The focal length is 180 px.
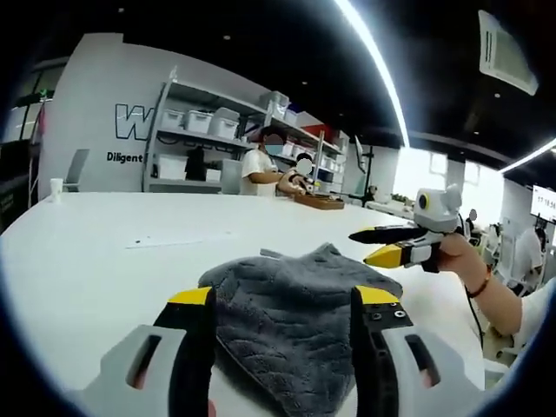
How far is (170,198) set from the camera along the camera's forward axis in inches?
28.27

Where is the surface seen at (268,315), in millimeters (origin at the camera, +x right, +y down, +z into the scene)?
(-10, 91, 137)

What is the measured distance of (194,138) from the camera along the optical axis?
2.18 meters

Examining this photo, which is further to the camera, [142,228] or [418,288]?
[142,228]

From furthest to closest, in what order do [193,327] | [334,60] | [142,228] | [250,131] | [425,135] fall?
[425,135]
[250,131]
[334,60]
[142,228]
[193,327]

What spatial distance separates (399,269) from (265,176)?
1.22 metres

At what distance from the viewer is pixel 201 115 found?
5.662ft

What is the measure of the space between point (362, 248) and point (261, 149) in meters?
1.32

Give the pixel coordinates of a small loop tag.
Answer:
(271, 254)

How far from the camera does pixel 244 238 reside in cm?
44.3

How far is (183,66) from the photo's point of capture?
1.78 meters

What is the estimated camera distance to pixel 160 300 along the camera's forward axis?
0.17 metres

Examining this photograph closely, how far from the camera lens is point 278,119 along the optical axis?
8.638 feet

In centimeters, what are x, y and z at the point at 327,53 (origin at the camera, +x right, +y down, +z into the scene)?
(66.5, -220.4, 185.8)

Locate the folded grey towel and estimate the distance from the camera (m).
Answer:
[291,300], 0.157 m

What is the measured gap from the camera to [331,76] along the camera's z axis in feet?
8.04

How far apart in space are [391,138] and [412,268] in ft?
18.76

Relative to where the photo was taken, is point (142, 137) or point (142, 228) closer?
point (142, 228)

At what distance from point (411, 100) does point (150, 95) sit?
4.42m

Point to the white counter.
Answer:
(95,243)
